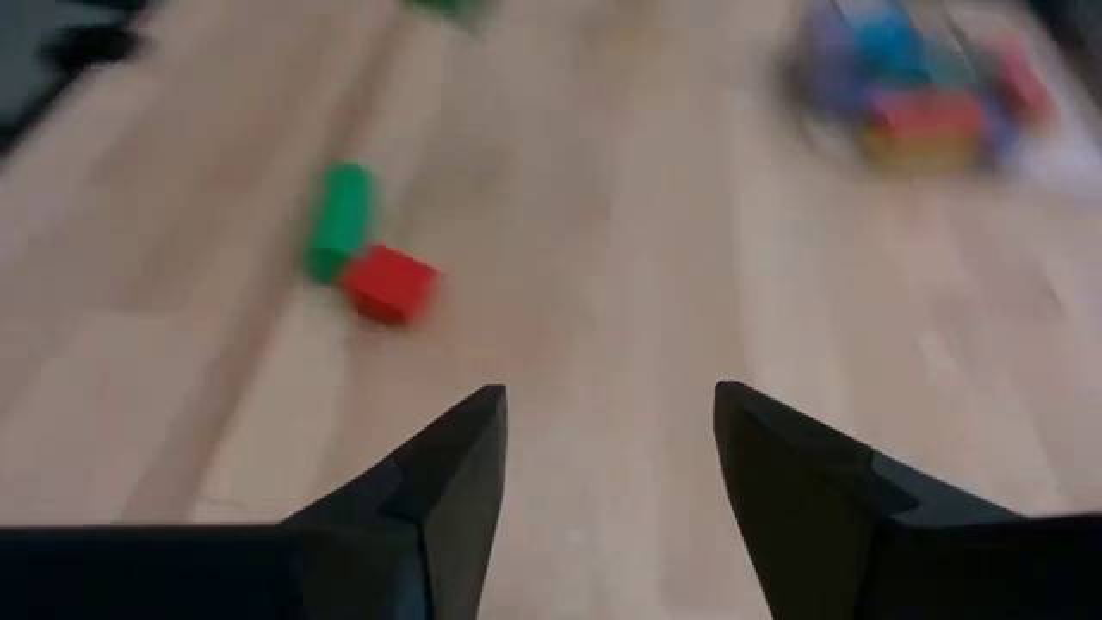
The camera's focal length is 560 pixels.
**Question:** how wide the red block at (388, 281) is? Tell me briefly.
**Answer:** Close to 0.04 meters.

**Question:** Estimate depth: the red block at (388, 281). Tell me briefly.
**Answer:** Maybe 0.26 meters.

